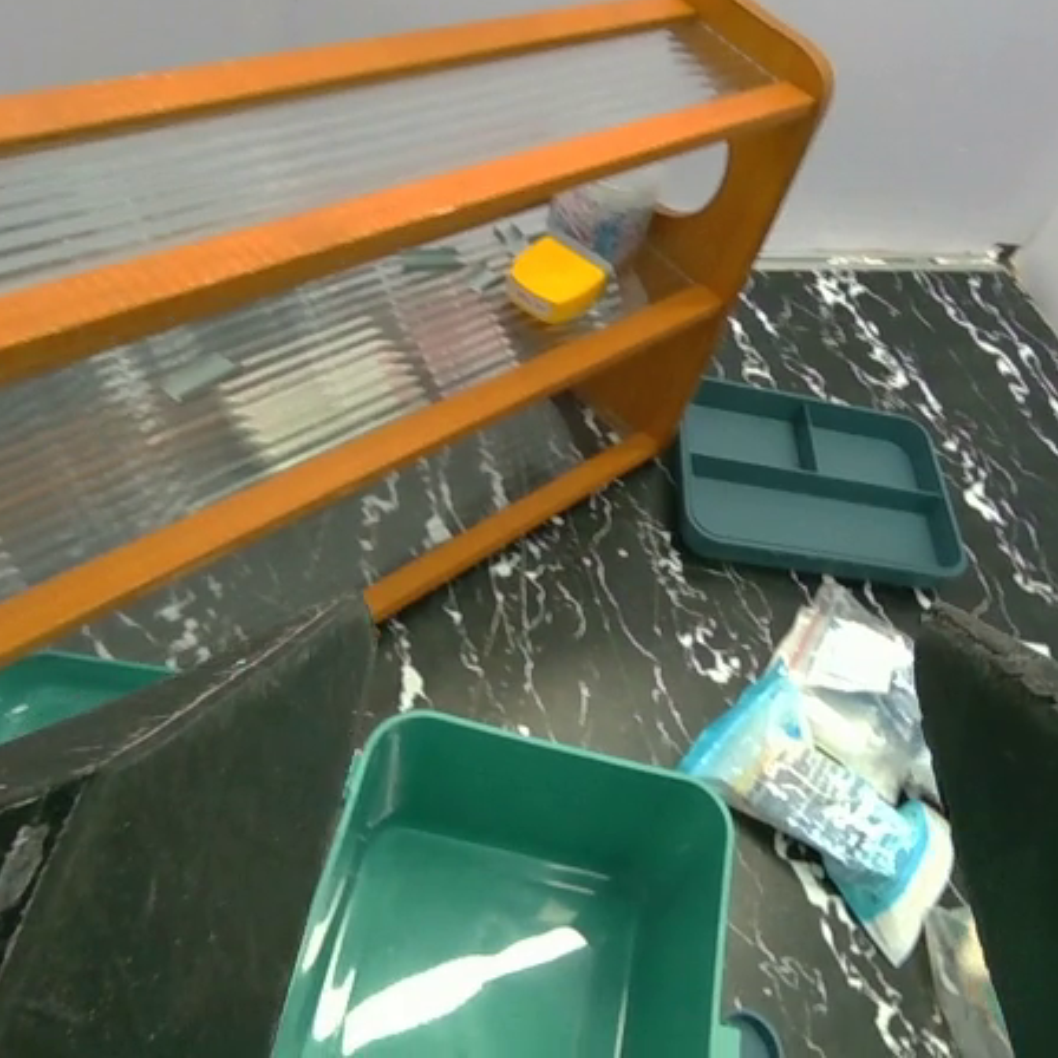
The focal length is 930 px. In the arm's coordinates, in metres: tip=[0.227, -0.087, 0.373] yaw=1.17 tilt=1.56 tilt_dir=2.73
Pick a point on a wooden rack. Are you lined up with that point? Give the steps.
Wooden rack: at (336, 232)
Going straight down, the gripper lands at: (396, 1024)
Gap right in the image ≈ -0.080 m
Gap up in the image ≈ 0.177 m
Image right, in the arm's axes = (cos(yaw), sin(yaw)) = (cos(1.17), sin(1.17)) = (0.390, 0.921)
Image up, in the arm's axes = (-sin(yaw), cos(yaw)) = (-0.921, 0.390)
Move = gap right · image right + gap up · image up = -0.080 · (0.390, 0.921) + 0.177 · (-0.921, 0.390) = (-0.194, -0.005) m
Target = tip + move = (0.227, -0.087) + (-0.194, -0.005) = (0.033, -0.092) m
Length of the move = √((-0.194)² + (-0.005)²) = 0.194 m
Lined up (within 0.02 m)? 0.194 ≥ 0.02, so no
